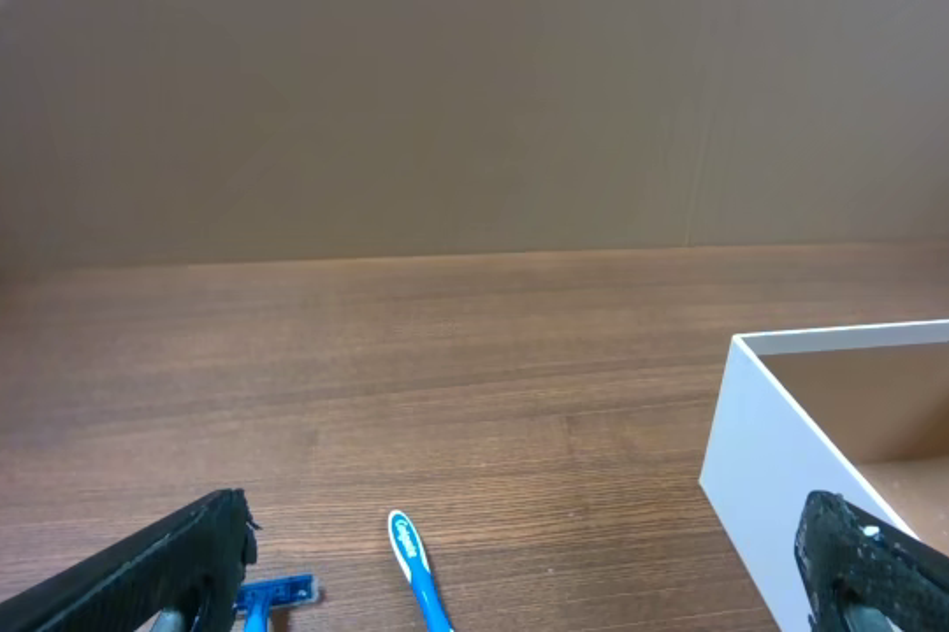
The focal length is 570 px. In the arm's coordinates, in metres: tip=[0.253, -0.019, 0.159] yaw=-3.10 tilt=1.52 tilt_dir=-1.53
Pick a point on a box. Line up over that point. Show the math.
Box: pixel (918, 418)
Spot straight below the gripper: below the picture
Gap right in the picture ≈ 0.233 m
Gap up in the picture ≈ 0.196 m
Picture right, in the arm's axes = (cos(yaw), sin(yaw)) = (cos(-3.10), sin(-3.10)) = (-0.999, -0.042)
Picture up, in the arm's axes = (-sin(yaw), cos(yaw)) = (0.042, -0.999)
Move = gap right × picture right + gap up × picture up = 0.233 × (-0.999, -0.042) + 0.196 × (0.042, -0.999) = (-0.225, -0.206) m
Target = tip + move = (0.253, -0.019) + (-0.225, -0.206) = (0.028, -0.225) m
Length of the move = √((-0.225)² + (-0.206)²) = 0.305 m
Lined up before the move (within 0.02 m)? 0.305 ≥ 0.02, so no
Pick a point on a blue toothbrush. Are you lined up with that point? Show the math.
Blue toothbrush: pixel (406, 543)
Spot straight below the gripper: below the picture
Gap right in the picture ≈ -0.056 m
Gap up in the picture ≈ 0.125 m
Picture right, in the arm's axes = (cos(yaw), sin(yaw)) = (cos(-3.10), sin(-3.10)) = (-0.999, -0.042)
Picture up, in the arm's axes = (-sin(yaw), cos(yaw)) = (0.042, -0.999)
Move = gap right × picture right + gap up × picture up = -0.056 × (-0.999, -0.042) + 0.125 × (0.042, -0.999) = (0.061, -0.123) m
Target = tip + move = (0.253, -0.019) + (0.061, -0.123) = (0.314, -0.142) m
Length of the move = √(0.061² + (-0.123)²) = 0.137 m
Lined up (within 0.02 m)? 0.137 ≥ 0.02, so no
